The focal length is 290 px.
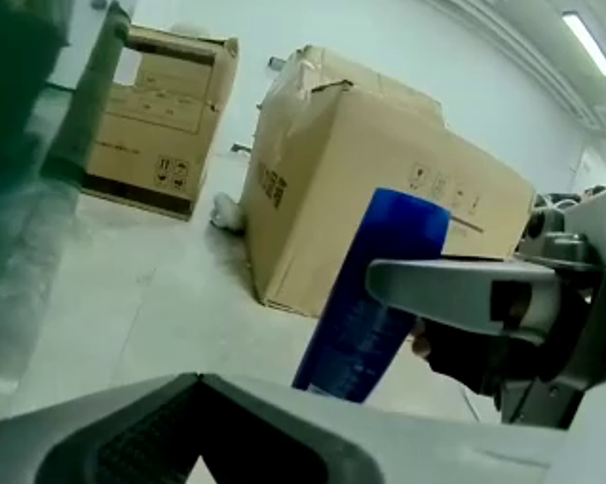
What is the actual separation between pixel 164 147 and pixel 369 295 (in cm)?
71.0

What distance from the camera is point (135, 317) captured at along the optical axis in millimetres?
377

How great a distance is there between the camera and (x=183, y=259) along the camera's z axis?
594mm

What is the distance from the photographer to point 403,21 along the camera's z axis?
106.06 inches

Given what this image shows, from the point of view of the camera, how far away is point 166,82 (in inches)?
24.15

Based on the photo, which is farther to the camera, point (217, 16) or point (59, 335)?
point (217, 16)

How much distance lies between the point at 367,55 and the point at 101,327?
3.266m

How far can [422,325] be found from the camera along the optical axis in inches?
7.57

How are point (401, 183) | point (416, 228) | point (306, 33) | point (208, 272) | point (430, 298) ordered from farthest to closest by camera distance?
point (306, 33) > point (208, 272) > point (401, 183) > point (416, 228) > point (430, 298)

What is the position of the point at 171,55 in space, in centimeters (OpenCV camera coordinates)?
(-29.2, -47.4, 58.5)

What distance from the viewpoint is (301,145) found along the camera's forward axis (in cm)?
54.7

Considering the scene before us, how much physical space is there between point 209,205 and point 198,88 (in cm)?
45.1

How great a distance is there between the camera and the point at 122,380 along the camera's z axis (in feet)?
0.917

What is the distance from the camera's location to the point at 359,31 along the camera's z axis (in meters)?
2.613

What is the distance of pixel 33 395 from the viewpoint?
0.642 feet

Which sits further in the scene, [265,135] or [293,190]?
[265,135]

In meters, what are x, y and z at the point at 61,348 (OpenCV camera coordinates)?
(-0.292, 0.145, 0.264)

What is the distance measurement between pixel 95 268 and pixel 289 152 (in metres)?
0.452

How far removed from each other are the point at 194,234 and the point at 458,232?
2.004ft

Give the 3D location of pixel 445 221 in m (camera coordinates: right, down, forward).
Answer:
(0.085, -0.012, 0.177)

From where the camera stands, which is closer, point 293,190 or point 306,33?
point 293,190

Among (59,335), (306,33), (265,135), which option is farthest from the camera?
(306,33)

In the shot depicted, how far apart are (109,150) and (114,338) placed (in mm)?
581
